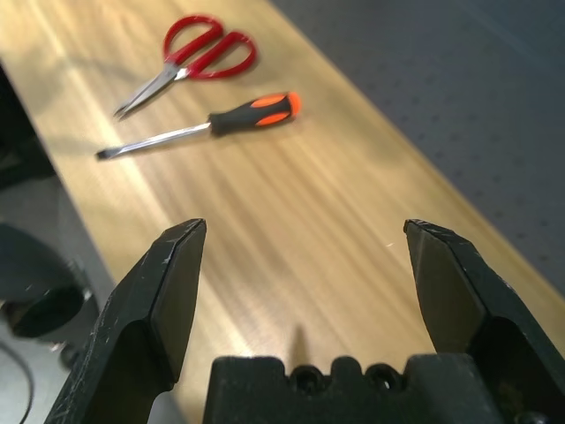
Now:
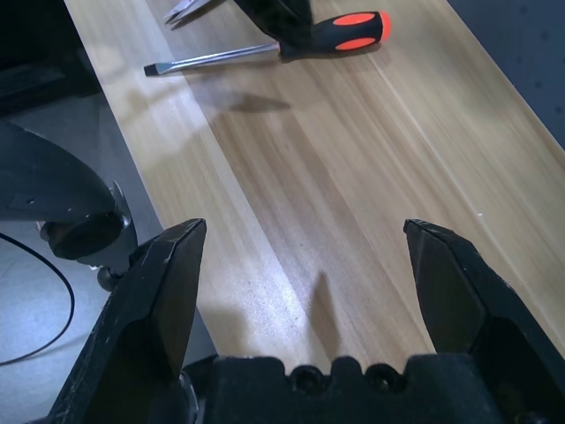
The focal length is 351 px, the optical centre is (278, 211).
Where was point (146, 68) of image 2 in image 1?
[97, 154]
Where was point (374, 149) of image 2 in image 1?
[296, 201]
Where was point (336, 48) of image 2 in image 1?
[258, 123]
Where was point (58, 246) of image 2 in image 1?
[18, 325]
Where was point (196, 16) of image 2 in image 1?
[139, 108]
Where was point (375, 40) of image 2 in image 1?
[289, 114]
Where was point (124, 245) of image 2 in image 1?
[85, 318]
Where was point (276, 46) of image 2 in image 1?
[208, 126]
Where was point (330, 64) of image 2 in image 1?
[254, 136]
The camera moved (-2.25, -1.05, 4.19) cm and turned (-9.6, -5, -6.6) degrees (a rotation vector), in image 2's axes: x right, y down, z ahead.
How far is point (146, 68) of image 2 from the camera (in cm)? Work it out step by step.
Same point in image 1: (97, 154)
Lens distortion: small
Corrected for the turn = (97, 154) rotated by (9.6, 5, 6.6) degrees = (138, 76)
Disparity in x = 138 - 146 = -8 px, too small to triangulate
Estimated depth ~ 24.1 cm
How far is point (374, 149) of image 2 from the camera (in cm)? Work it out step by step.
Same point in image 1: (296, 201)
Lens distortion: small
Corrected for the turn = (296, 201) rotated by (9.6, 5, 6.6) degrees = (332, 145)
Disparity in x = 332 - 374 = -42 px
Pixels from centre = 332 - 278 = 54 px
Depth = (focal length * move right - pixels from centre * move ahead) / disparity = (351 * (-2.25) - 54 * 4.19) / (-42) = (-789.75 - 226.26) / (-42) = -1016.01 / (-42) = 24.2 cm
